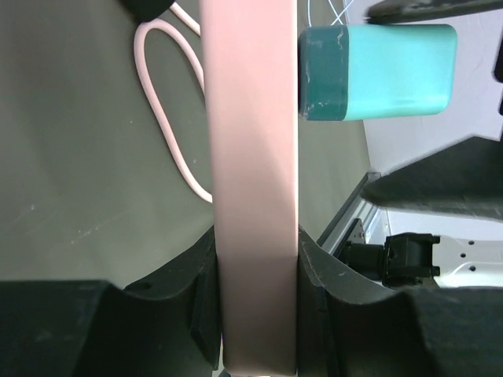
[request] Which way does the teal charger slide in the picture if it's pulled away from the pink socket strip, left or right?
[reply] right
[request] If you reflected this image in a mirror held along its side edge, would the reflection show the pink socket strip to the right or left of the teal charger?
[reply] right
